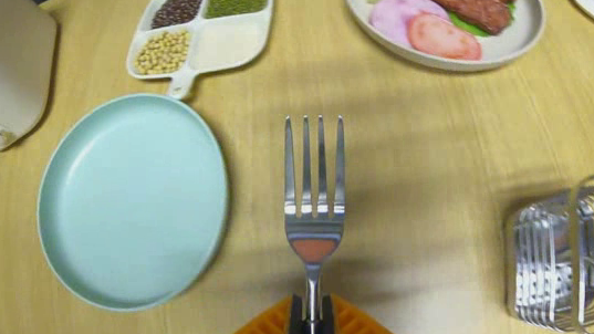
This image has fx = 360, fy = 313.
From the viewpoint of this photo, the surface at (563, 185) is 239 mm away.
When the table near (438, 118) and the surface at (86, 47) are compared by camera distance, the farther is the surface at (86, 47).
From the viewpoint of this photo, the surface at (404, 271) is 247 mm away.
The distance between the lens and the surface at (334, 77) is 315 mm.
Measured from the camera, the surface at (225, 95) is 331 mm away.
